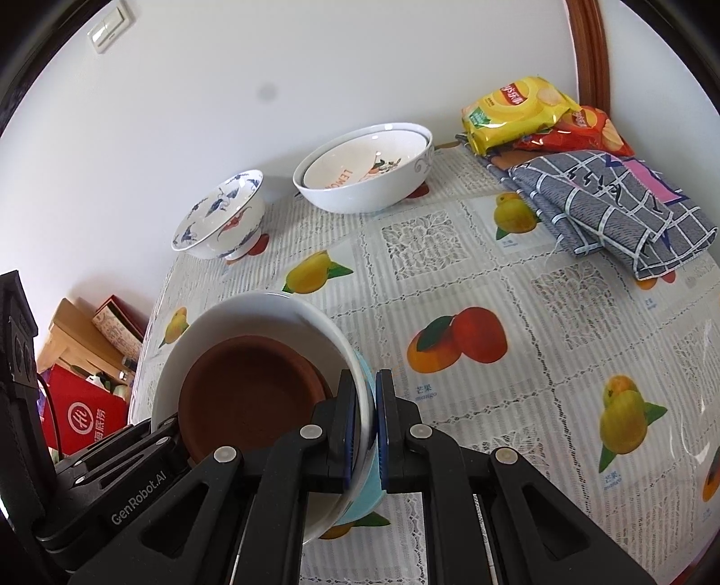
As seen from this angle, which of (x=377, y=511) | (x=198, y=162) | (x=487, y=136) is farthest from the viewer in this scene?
(x=198, y=162)

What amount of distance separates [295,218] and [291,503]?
16.25 inches

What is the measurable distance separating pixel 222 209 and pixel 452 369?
0.457 metres

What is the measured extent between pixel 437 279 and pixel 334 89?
0.358m

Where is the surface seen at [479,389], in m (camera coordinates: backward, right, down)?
(-0.192, 0.087, 0.062)

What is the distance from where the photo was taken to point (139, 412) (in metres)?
0.290

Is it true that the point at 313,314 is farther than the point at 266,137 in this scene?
No

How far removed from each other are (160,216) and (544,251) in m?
0.667

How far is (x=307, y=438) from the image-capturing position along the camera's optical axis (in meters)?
0.075

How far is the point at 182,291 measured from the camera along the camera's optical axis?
0.412 m

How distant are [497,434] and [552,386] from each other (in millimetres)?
57

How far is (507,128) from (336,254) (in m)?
0.298

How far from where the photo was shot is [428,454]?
6.9 centimetres

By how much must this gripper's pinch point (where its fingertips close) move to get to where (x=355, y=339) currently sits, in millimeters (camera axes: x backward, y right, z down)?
(-123, -11, -8)

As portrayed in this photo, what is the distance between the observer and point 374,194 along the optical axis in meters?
0.296

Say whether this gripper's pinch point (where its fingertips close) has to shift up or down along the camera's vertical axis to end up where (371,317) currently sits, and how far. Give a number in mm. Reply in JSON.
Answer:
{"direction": "up", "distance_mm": 27}

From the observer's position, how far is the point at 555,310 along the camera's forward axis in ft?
0.661

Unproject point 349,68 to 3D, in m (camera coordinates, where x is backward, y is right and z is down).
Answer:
(-0.320, -0.025, -0.380)

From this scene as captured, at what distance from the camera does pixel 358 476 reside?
0.270 feet

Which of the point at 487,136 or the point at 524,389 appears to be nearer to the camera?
the point at 524,389

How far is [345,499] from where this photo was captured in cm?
7.7

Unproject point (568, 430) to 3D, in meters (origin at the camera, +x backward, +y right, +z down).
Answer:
(-0.148, 0.149, 0.091)

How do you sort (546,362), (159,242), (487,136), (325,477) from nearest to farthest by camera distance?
(325,477) < (546,362) < (487,136) < (159,242)

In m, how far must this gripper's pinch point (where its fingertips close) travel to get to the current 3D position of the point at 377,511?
0.119

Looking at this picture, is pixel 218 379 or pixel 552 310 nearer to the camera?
pixel 218 379

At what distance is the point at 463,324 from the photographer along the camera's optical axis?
22.6 centimetres

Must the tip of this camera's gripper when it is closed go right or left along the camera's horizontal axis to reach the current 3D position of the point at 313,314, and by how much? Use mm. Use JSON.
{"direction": "left", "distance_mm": 23}
